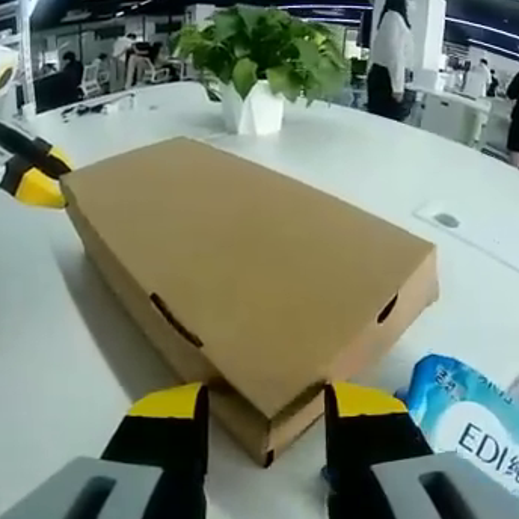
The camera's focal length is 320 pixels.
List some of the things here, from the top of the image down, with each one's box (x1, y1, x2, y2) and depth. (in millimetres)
green potted plant: [174, 5, 349, 134], 530 mm
white office chair: [134, 56, 170, 86], 4679 mm
white office chair: [80, 60, 103, 98], 4430 mm

